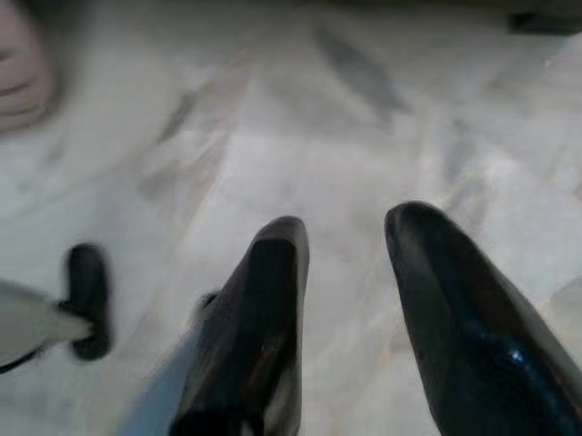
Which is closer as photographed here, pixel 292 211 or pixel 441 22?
pixel 292 211

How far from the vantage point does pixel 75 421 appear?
1.985 ft

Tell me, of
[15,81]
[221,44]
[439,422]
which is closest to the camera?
[439,422]

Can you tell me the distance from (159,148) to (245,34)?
0.288 meters

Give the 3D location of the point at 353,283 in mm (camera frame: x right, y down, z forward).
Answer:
(107, 123, 626)

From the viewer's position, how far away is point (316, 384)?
2.057 ft

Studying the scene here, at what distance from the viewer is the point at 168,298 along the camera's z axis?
61.9 cm

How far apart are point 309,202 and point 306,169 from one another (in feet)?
0.184

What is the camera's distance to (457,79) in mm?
740

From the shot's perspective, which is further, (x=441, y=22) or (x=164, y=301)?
(x=441, y=22)

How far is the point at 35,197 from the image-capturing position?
62.1 cm

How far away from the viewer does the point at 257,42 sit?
70.7 centimetres

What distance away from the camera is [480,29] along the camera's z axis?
2.666 ft

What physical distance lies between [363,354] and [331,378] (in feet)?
0.223

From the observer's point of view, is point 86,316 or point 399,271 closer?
point 399,271

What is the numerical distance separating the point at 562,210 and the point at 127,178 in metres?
0.757

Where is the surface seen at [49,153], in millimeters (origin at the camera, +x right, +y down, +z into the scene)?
(-414, -99, 632)

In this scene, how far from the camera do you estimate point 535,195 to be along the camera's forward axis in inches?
25.38

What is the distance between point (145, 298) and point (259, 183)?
0.898 ft

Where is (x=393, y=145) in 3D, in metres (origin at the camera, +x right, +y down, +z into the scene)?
(0.181, -0.116, 0.644)

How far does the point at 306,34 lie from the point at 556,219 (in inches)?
22.66

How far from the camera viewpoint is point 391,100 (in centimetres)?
68.1

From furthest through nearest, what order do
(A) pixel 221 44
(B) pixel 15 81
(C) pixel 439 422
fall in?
(A) pixel 221 44
(B) pixel 15 81
(C) pixel 439 422
